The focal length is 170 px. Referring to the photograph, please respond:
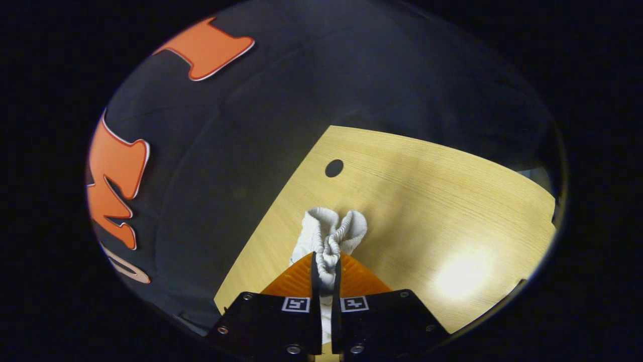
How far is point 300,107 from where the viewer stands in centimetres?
35.6

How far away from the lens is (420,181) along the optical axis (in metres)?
0.279

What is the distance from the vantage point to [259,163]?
384 millimetres

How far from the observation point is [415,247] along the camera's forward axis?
0.741 feet

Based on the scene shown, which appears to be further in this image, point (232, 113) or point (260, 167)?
point (260, 167)

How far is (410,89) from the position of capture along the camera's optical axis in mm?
442

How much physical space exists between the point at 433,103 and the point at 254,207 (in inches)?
31.81

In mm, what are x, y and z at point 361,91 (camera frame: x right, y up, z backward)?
(126, 339, -423)

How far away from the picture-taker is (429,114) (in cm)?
49.8

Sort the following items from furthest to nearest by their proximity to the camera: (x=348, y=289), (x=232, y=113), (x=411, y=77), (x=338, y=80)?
(x=411, y=77)
(x=338, y=80)
(x=232, y=113)
(x=348, y=289)

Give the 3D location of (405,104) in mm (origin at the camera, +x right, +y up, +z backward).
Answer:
(316, 348, -484)

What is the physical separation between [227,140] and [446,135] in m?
0.845

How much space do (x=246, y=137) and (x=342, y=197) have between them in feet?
0.908

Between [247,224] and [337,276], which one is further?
[247,224]

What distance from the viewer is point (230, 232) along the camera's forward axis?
16.79 inches

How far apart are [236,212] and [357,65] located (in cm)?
62.2

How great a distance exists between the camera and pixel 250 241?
0.498 metres

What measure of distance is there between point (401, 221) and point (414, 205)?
0.044 m

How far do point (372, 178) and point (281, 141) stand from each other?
24.7 cm

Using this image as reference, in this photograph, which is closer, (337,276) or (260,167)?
(337,276)

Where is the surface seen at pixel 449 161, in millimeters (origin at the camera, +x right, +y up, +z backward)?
(254, 53, -245)

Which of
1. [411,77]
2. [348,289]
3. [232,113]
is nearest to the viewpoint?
[348,289]

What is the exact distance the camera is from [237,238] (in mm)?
452
